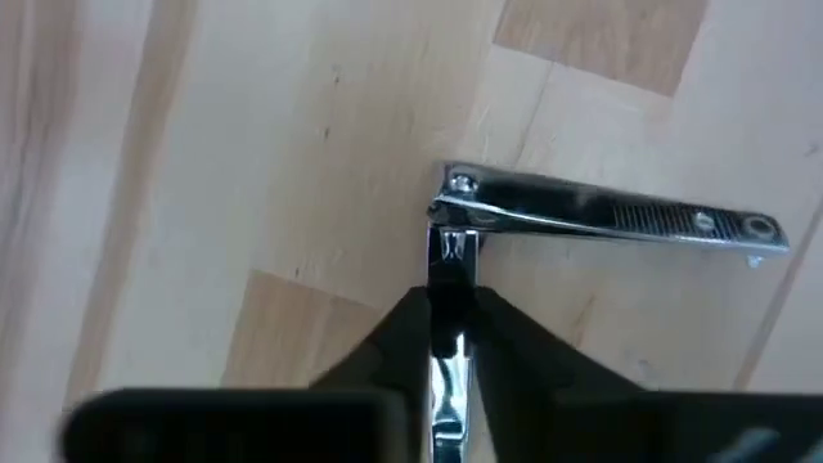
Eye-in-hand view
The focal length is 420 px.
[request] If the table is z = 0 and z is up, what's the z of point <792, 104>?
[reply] around 0.0 cm
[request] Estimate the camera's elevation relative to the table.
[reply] around 9.0 cm
